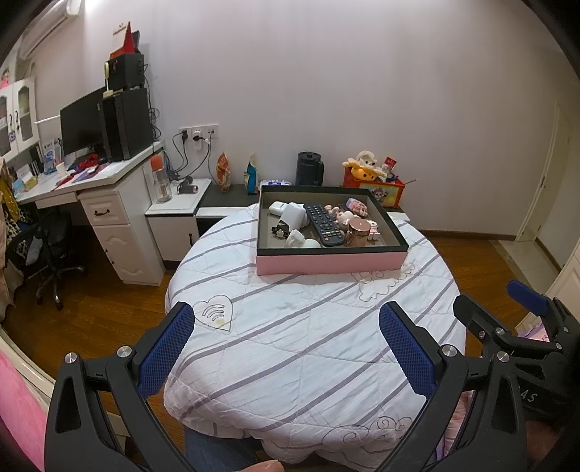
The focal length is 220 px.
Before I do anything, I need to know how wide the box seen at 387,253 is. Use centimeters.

About 29.4 centimeters.

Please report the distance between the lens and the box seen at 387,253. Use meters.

About 0.373 meters.

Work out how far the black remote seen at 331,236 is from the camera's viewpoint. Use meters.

About 0.406 meters.

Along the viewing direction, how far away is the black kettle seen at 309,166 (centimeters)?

About 115.2 centimeters.

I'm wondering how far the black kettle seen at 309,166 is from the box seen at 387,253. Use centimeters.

About 88.4 centimeters.

